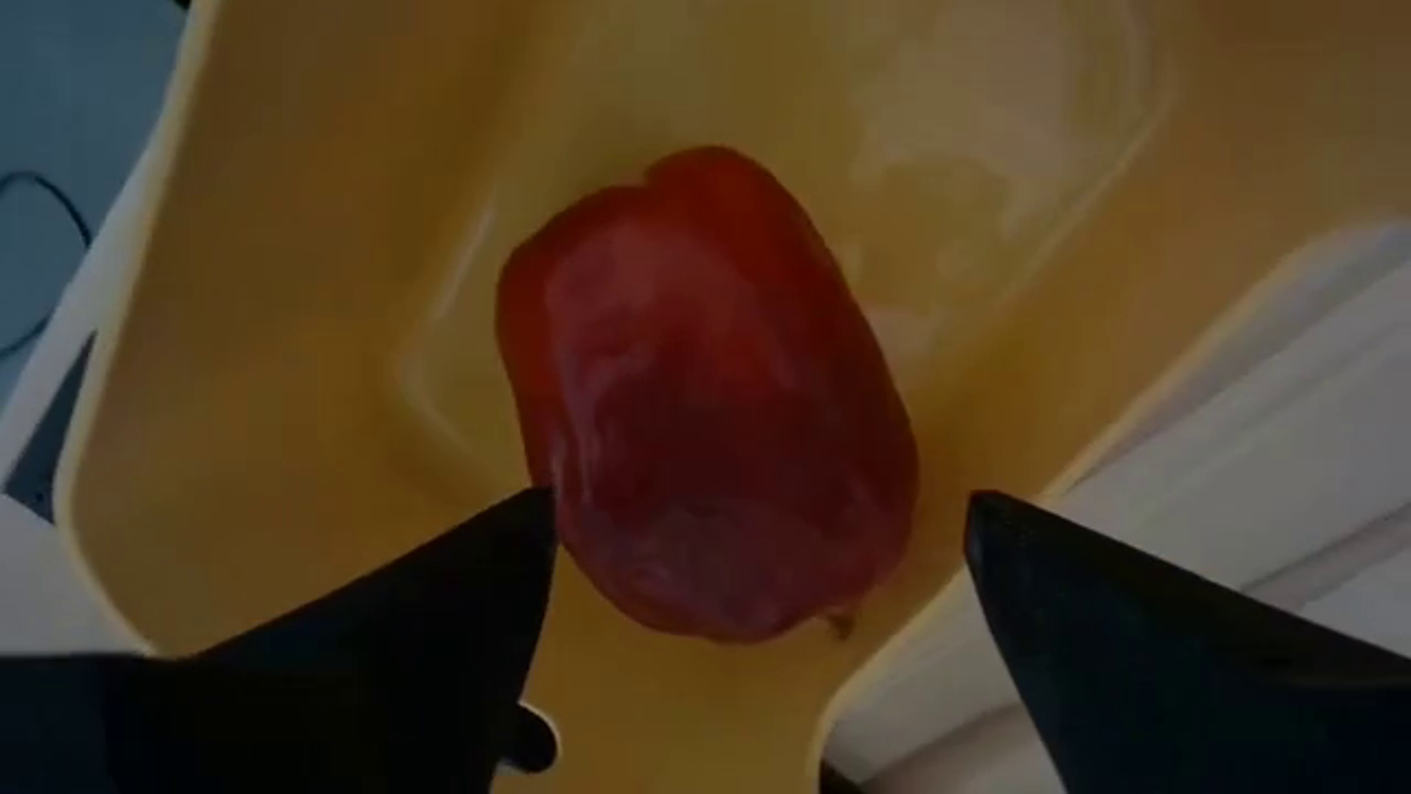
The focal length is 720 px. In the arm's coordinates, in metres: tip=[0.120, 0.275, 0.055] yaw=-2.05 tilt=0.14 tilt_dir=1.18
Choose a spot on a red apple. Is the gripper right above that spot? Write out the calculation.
Red apple: at (706, 398)
Where the gripper would land: (777, 529)
Gap right in the picture ≈ -0.010 m
Gap up in the picture ≈ 0.022 m
Picture right, in the arm's axes = (cos(yaw), sin(yaw)) = (cos(-2.05), sin(-2.05)) = (-0.461, -0.887)
Picture up, in the arm's axes = (-sin(yaw), cos(yaw)) = (0.887, -0.461)
Move = gap right · picture right + gap up · picture up = -0.010 · (-0.461, -0.887) + 0.022 · (0.887, -0.461) = (0.024, -0.001) m
Target = tip + move = (0.120, 0.275) + (0.024, -0.001) = (0.144, 0.274) m
Distance to move = √(0.024² + (-0.001)²) = 0.024 m
Lined up (within 0.02 m)? 0.024 ≥ 0.02, so no
